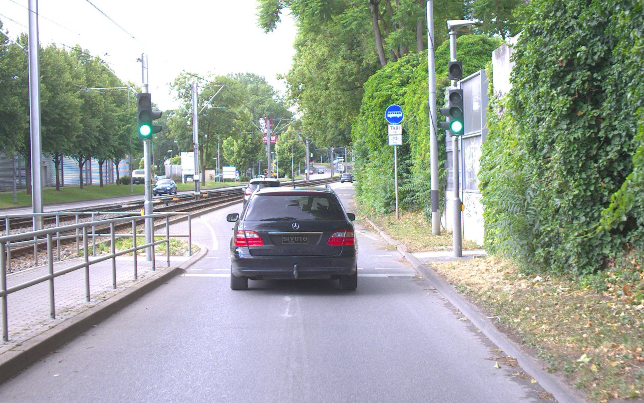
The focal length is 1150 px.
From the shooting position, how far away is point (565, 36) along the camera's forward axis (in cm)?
1341

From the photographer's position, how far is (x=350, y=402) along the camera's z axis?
8.18 metres

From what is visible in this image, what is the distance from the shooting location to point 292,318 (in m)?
13.4

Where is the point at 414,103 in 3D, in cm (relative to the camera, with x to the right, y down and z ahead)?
(257, -254, 3125)

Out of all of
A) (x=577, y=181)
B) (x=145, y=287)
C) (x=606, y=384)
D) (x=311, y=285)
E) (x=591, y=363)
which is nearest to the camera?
(x=606, y=384)

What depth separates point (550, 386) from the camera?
335 inches

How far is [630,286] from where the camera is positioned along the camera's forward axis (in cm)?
1214

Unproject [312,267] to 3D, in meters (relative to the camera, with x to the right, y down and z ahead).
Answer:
(-0.09, 0.90, 14.82)

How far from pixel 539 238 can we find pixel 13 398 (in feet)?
27.8

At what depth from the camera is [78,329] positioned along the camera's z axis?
11028 mm

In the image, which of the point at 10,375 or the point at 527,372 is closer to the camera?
the point at 10,375

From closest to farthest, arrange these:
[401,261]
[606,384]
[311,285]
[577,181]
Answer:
[606,384], [577,181], [311,285], [401,261]

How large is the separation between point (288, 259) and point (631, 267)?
441cm

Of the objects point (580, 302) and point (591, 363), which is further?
point (580, 302)

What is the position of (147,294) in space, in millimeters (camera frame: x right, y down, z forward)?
(-2245, 1258, 15003)

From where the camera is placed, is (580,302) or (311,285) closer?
(580,302)

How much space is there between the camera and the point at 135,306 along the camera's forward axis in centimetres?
1393

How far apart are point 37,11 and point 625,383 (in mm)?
30548

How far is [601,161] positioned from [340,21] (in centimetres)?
3518

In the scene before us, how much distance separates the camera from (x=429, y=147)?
30.6m

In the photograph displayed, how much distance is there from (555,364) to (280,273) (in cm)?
620

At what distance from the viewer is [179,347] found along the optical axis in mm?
10843

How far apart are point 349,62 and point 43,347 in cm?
4772
